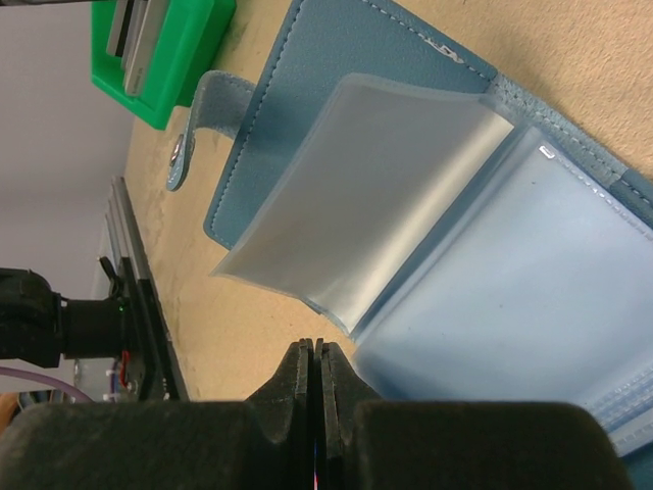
Question: How far off is the point at (402, 80) from whoever took this picture? Roughly is fine.
Answer: Approx. 0.12 m.

Question: 0.05 m: is the point at (520, 200) farther than that from the camera? (Y/N)
Answer: Y.

Question: Is the gap between the camera and the point at (633, 234) smaller than 0.04 m? (Y/N)
Answer: N.

Question: Which one's nearer, the point at (164, 196) or the point at (609, 227)?
Answer: The point at (609, 227).

Question: Distance of the point at (253, 189) from the lens? Roughly is fine.
Answer: Approx. 0.14 m.

